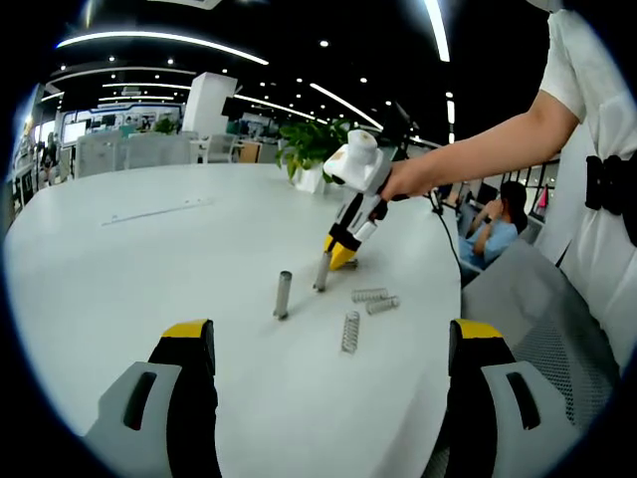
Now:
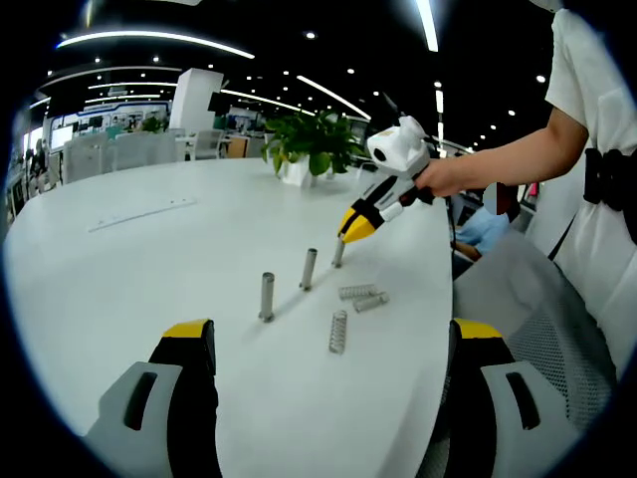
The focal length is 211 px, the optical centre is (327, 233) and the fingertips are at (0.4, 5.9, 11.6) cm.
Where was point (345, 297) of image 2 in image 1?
[358, 299]
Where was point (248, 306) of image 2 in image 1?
[260, 305]
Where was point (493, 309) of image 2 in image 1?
[500, 315]
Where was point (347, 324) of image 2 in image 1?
[360, 325]
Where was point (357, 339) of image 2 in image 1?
[368, 340]
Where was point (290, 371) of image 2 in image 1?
[302, 369]
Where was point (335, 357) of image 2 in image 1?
[347, 357]
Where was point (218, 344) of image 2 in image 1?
[219, 343]
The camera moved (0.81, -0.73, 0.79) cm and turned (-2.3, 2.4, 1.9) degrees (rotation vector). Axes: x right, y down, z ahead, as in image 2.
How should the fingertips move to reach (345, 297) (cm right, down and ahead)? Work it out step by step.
Same point in image 1: (358, 299)
Lens distortion: small
Without the rotation = (358, 299) rotated by (2.3, -2.4, -1.9) degrees = (351, 289)
Parallax in y = 289 - 297 = -8 px, too small to triangulate
Depth by eye ≈ 27.1 cm
Right of the camera ≈ 2.4 cm
Down from the camera ≈ 8.5 cm
Offset = (right, down, depth) - fingertips = (2.4, 8.5, 27.1) - (0.4, 5.9, 11.6) = (2.0, 2.6, 15.5) cm
Between the fingers? no
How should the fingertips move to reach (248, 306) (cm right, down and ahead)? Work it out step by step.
Same point in image 1: (260, 305)
Lens distortion: small
Without the rotation = (260, 305) rotated by (2.3, -2.4, -1.9) degrees = (253, 299)
Parallax in y = 299 - 306 = -7 px, too small to triangulate
Depth by eye ≈ 21.8 cm
Right of the camera ≈ -9.0 cm
Down from the camera ≈ 8.3 cm
Offset = (right, down, depth) - fingertips = (-9.0, 8.3, 21.8) - (0.4, 5.9, 11.6) = (-9.4, 2.4, 10.2) cm
Between the fingers? no
